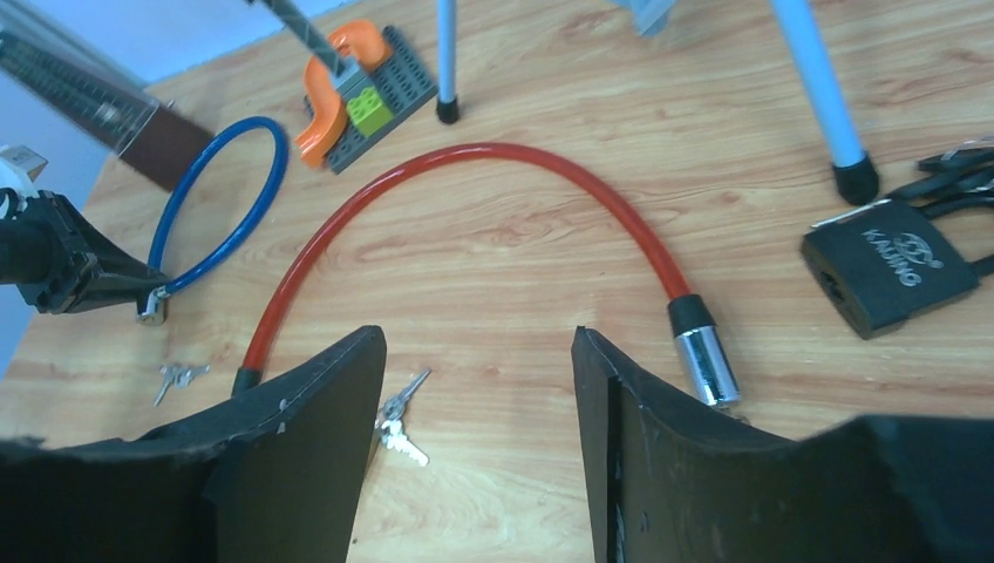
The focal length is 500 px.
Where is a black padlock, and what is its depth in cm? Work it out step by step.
Pixel: (891, 264)
Edges: (885, 199), (929, 310)
Span in pixels = sqrt((929 - 885)^2 + (310 - 199)^2) = 119 px
True span ≈ 5.7 cm
Depth = focal length * true span / span in pixels = 500 * 5.7 / 119 = 23.9 cm
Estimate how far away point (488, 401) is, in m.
0.324
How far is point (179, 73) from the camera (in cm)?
80.4
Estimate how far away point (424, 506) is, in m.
0.315
